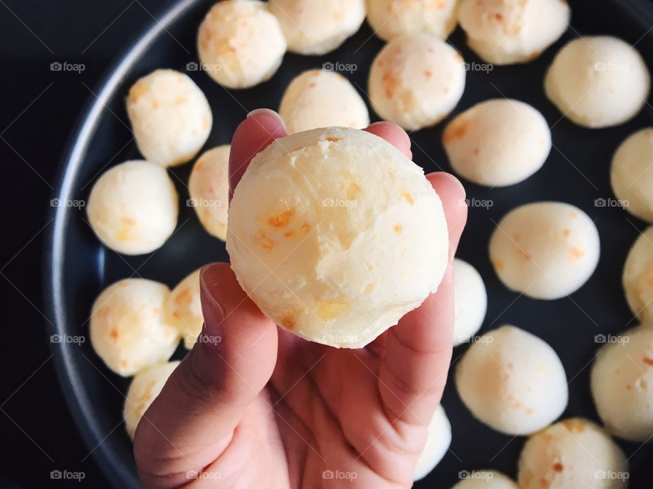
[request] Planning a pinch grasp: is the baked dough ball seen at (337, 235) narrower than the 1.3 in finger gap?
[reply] nope
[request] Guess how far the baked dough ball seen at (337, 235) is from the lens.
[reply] About 0.199 m.
